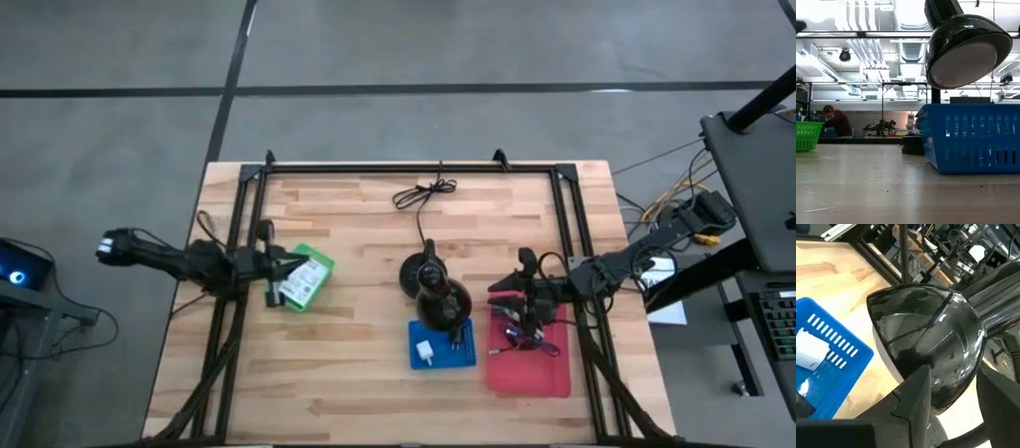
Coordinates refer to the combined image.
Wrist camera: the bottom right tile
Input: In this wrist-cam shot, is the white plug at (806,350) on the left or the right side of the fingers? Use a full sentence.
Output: In this image, the white plug at (806,350) sits on the gripper's left.
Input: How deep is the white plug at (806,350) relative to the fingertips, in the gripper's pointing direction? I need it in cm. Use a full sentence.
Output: The forward offset of the white plug at (806,350) from the gripper's fingertips along the gripper's axis is 13.8 centimeters.
